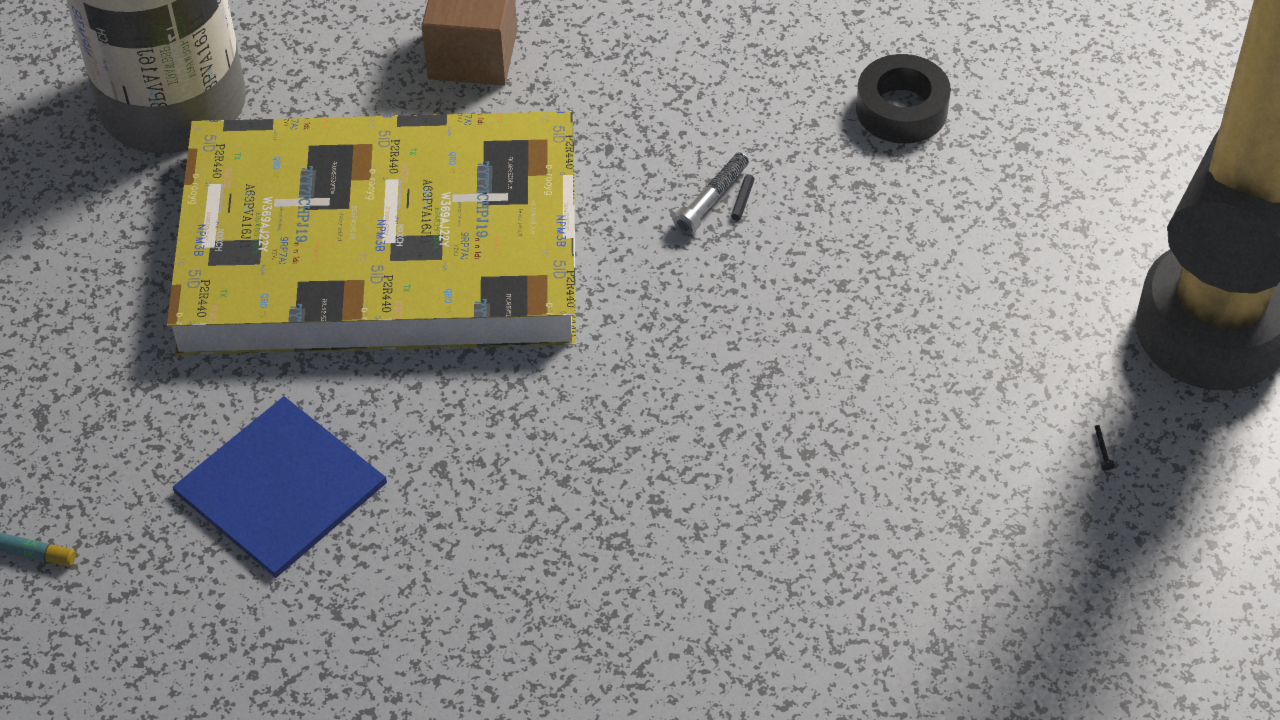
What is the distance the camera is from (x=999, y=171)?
1372 millimetres

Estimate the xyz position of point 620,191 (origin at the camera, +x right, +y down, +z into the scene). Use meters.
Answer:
(-0.011, -0.097, 1.366)

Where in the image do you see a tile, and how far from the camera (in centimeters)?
(279, 486), 123.9 centimeters

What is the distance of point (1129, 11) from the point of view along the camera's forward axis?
57.06 inches

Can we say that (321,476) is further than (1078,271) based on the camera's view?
No

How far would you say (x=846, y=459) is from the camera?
49.27 inches

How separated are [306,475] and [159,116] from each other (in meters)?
0.255

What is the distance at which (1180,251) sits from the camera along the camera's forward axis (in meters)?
1.212

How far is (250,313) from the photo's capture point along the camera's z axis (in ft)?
4.204

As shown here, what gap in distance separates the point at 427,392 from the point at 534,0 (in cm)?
30.4

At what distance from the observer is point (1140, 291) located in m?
1.317

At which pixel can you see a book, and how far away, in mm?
(376, 234), 1314 mm

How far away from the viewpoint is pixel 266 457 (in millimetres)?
1250

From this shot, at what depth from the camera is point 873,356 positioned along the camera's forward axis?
1.292 m

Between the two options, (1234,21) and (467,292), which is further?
(1234,21)

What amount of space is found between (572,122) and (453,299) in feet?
0.474

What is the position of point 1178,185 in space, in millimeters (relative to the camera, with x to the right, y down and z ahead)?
(310, -100, 1364)

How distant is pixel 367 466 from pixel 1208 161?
1.516 ft
